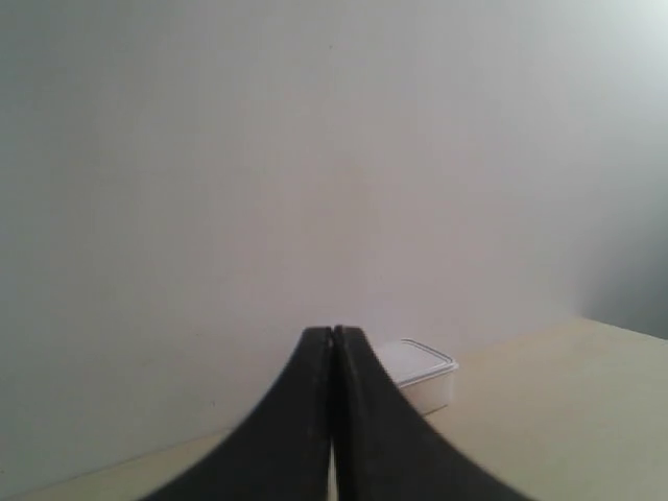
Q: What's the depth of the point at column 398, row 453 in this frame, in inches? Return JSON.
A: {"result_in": 2.7}
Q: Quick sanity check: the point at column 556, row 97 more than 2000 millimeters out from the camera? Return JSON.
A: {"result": false}
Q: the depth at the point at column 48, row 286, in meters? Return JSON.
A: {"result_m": 0.595}
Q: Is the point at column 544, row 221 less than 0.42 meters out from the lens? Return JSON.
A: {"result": false}
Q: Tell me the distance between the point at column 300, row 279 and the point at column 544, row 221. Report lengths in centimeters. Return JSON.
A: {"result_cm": 53.7}
